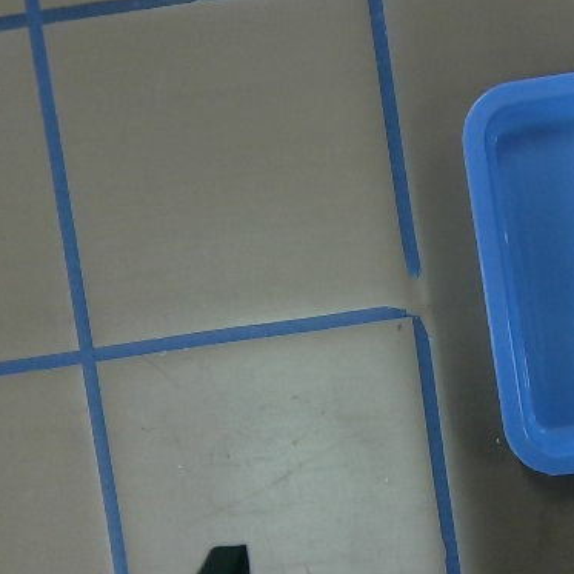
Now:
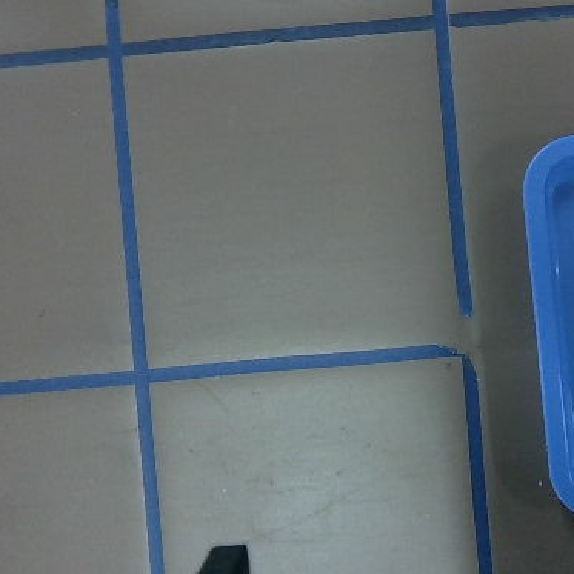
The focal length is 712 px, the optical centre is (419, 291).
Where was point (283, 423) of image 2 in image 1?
[235, 395]
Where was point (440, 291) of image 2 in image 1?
[387, 251]
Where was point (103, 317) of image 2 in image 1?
[43, 298]
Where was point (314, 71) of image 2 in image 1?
[242, 30]
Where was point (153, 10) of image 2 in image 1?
out of view
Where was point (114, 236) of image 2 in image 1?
[48, 213]
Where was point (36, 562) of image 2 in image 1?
out of view
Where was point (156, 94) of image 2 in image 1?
[80, 63]
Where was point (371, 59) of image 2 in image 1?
[301, 13]
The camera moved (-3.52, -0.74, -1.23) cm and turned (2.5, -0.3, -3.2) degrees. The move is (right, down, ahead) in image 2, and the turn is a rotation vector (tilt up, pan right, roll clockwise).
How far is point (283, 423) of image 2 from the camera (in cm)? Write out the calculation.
Match in image 1: (235, 395)
Lens distortion: small
Corrected for the turn = (235, 395) rotated by (-2.5, 0.3, 3.2) degrees = (231, 416)
Disparity in x = 231 - 283 = -52 px
Pixels from centre = 231 - 419 = -188 px
Depth = (focal length * move right - pixels from centre * move ahead) / disparity = (712 * (-3.52) - (-188) * (-1.23)) / (-52) = (-2506.24 - 231.24) / (-52) = -2737.48 / (-52) = 52.6 cm
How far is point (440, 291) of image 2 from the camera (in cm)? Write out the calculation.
Match in image 1: (387, 251)
Lens distortion: small
Corrected for the turn = (387, 251) rotated by (-2.5, 0.3, 3.2) degrees = (392, 280)
Disparity in x = 392 - 440 = -48 px
Pixels from centre = 392 - 419 = -27 px
Depth = (focal length * move right - pixels from centre * move ahead) / disparity = (712 * (-3.52) - (-27) * (-1.23)) / (-48) = (-2506.24 - 33.21) / (-48) = -2539.45 / (-48) = 52.9 cm
